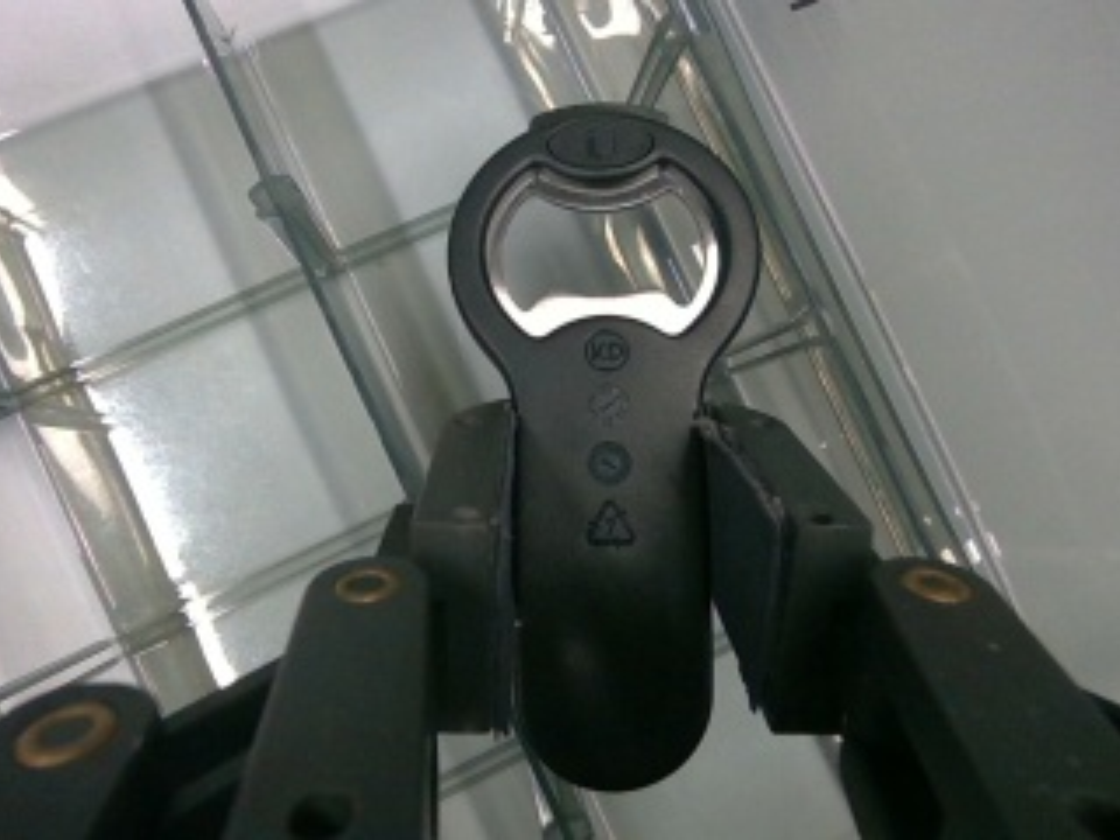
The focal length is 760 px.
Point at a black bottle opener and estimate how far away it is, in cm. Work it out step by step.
Pixel: (603, 372)
Opposite edges: (547, 765), (619, 111)
Span in the image = √((619 - 547)² + (765 - 111)²) = 658 px
Physical span ≈ 8.0 cm
Distance = focal length · physical span / span in the image = 760 · 8.0 / 658 = 9.2 cm
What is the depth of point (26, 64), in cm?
14.2
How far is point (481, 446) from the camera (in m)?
0.086
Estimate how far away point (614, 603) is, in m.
0.087
